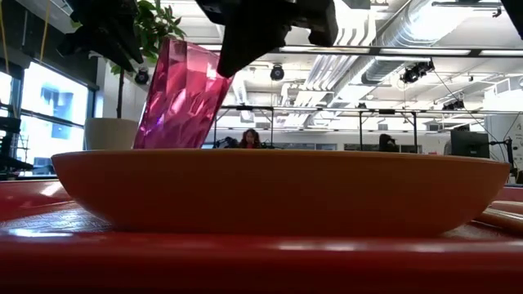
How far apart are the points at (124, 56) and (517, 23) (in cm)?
59.8
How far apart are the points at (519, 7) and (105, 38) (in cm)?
61.4
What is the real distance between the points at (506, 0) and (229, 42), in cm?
40.2
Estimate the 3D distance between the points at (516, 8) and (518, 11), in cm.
0.4
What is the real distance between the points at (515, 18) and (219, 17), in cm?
41.7
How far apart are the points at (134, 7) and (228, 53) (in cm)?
28.7
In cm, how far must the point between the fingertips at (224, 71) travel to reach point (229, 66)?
0.9
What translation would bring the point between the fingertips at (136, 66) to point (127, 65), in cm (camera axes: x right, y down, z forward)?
-1.4, -0.1, -0.2
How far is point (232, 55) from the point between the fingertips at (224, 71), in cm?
1.9
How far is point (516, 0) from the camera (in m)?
0.37
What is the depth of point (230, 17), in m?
0.29
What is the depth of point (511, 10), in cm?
37.6
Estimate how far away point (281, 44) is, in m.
0.31
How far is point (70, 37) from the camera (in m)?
0.43
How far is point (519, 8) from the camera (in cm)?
36.9
